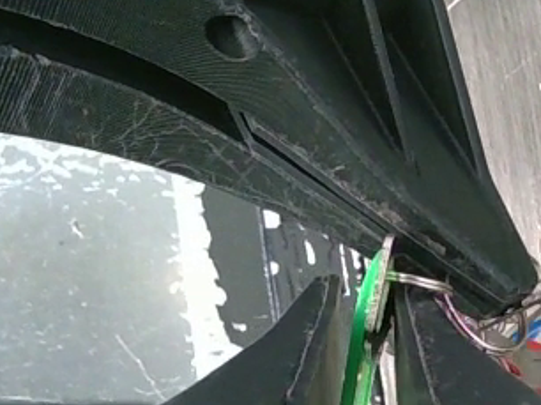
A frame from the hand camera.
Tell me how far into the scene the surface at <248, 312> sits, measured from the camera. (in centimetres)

Around 43.0 centimeters

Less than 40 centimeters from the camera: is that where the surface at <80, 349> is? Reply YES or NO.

NO

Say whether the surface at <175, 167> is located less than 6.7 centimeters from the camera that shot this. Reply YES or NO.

NO

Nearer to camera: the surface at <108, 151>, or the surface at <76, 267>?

The surface at <108, 151>

